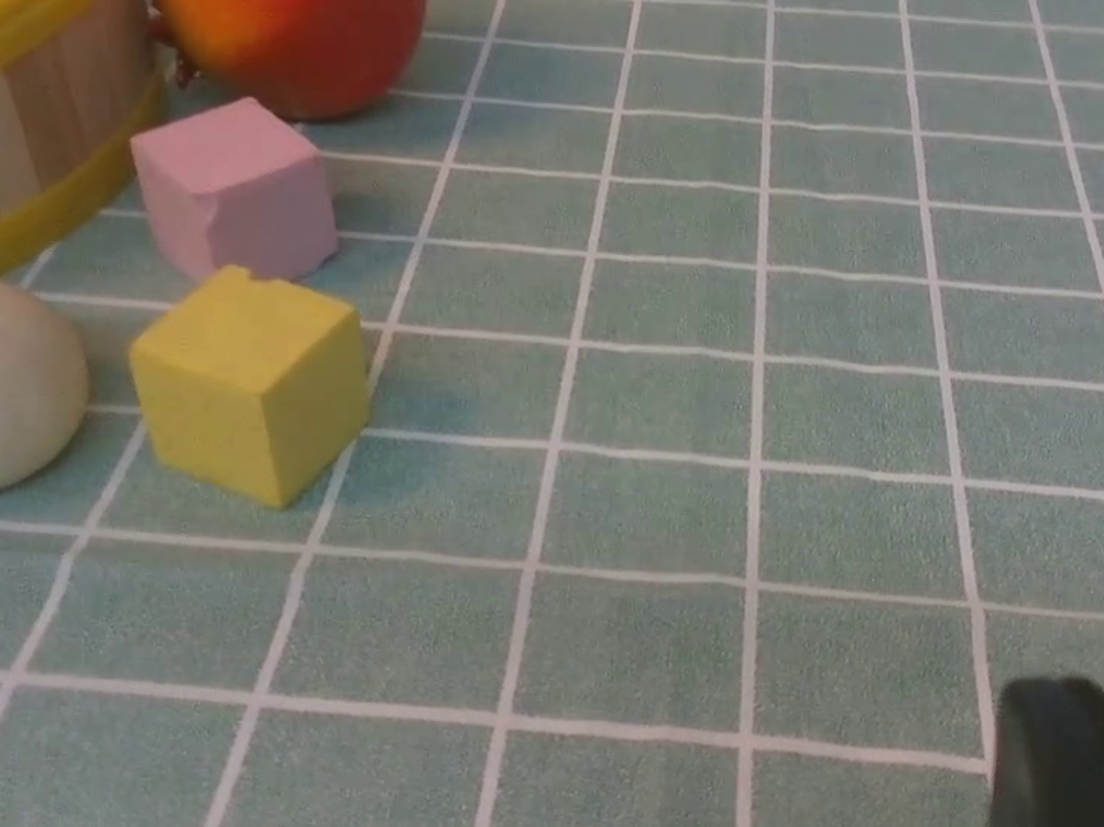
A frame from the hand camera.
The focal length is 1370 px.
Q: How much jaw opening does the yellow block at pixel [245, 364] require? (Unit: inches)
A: Around 2.1 inches
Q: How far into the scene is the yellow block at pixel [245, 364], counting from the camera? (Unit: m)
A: Around 0.290 metres
